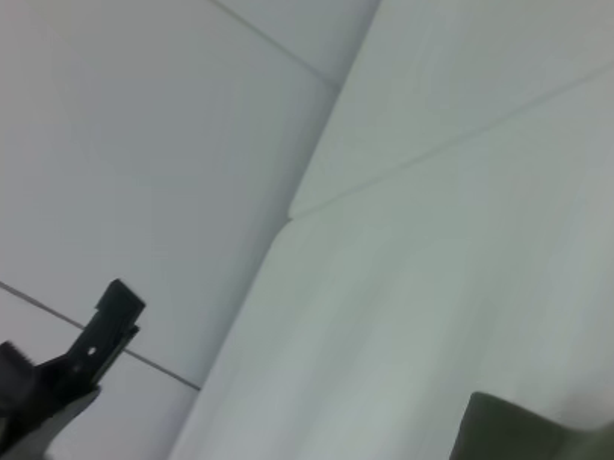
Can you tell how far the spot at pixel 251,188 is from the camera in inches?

40.1

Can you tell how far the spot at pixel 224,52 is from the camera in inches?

40.4

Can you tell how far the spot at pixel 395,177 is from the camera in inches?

30.8

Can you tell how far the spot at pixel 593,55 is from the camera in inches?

23.7

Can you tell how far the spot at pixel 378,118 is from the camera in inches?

35.2

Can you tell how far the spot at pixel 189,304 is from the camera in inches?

38.1

